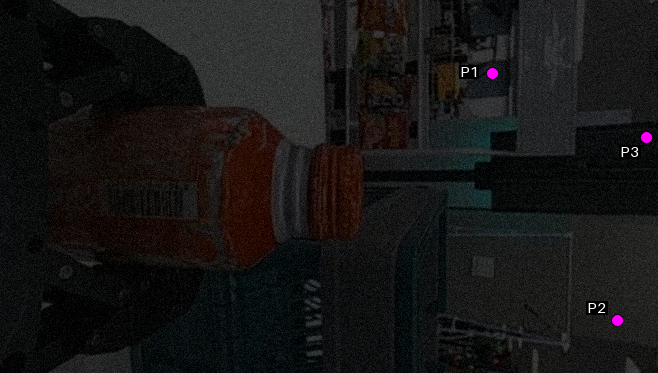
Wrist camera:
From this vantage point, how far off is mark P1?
23.2ft

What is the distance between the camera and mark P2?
6.0ft

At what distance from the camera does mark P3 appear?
4.0ft

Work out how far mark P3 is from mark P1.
21.9ft

